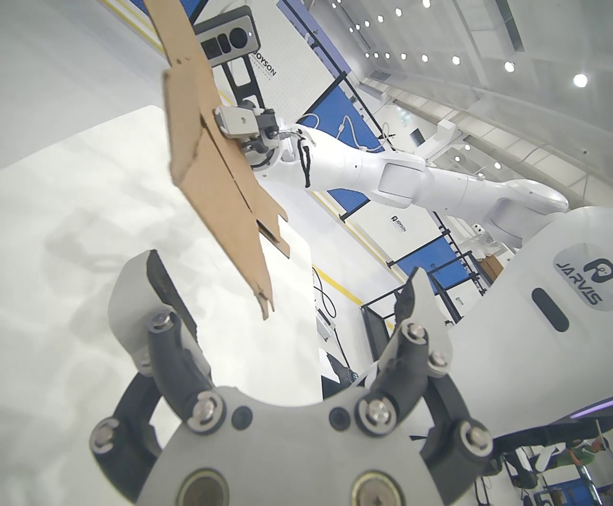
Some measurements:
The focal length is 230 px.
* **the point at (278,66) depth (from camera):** 2.358 metres
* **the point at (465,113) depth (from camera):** 4.636 metres
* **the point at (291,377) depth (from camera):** 0.425 metres
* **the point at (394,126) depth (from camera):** 5.380 metres
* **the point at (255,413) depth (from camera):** 0.059 metres
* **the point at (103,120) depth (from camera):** 1.173 metres
